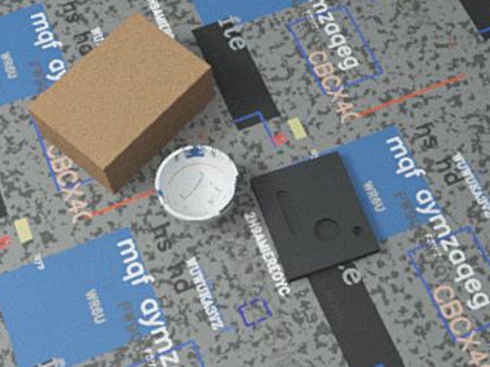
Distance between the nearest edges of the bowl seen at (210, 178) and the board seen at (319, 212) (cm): 2.7
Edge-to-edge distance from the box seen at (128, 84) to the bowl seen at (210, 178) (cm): 3.6
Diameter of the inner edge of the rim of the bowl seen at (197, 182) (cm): 8.7
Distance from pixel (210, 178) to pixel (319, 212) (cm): 13.5
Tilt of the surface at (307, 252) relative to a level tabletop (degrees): 0
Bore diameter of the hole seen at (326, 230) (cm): 3.0
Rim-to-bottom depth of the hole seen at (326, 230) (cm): 0.7
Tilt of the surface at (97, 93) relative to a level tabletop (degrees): 0
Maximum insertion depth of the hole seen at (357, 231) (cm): 0.7
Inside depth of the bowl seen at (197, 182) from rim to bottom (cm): 4.8
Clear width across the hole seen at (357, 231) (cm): 1.2
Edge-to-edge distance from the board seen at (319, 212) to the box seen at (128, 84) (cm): 11.0
